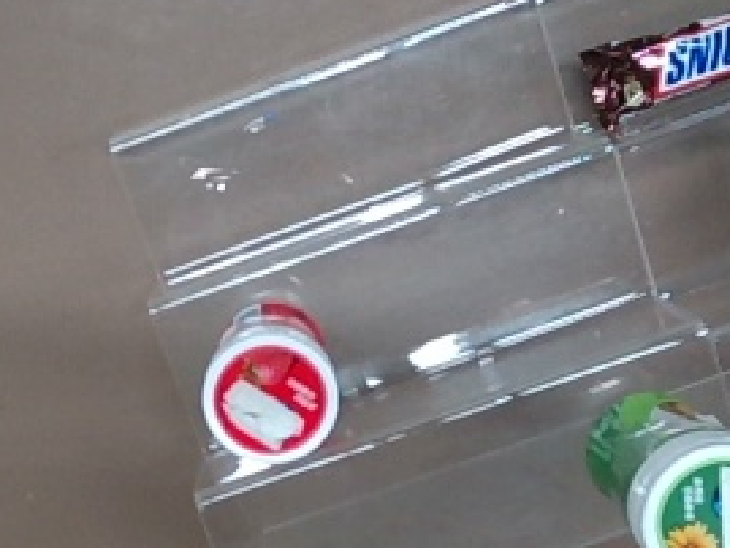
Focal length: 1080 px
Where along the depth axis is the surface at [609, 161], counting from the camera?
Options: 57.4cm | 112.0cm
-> 57.4cm
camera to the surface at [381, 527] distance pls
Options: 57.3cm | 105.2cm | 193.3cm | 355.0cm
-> 57.3cm
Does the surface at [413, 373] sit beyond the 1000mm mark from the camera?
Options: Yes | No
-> No
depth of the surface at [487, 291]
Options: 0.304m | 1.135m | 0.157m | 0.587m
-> 0.587m
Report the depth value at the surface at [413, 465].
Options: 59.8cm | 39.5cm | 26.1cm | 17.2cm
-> 59.8cm
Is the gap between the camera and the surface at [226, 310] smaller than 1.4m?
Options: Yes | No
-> Yes
